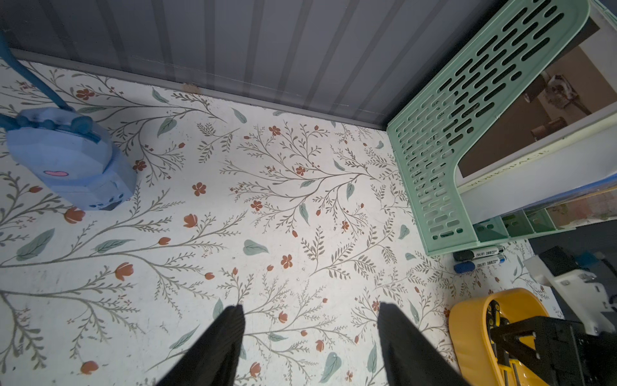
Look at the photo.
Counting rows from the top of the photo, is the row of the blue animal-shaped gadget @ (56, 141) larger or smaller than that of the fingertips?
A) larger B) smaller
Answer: B
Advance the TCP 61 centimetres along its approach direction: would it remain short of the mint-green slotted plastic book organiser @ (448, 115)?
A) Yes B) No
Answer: B
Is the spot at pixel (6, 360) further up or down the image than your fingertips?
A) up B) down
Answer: B
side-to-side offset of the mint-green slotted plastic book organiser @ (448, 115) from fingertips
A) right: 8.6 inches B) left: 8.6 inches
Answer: A
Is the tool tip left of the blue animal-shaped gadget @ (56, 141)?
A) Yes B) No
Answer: B
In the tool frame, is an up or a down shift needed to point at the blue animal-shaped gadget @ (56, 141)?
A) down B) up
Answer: B
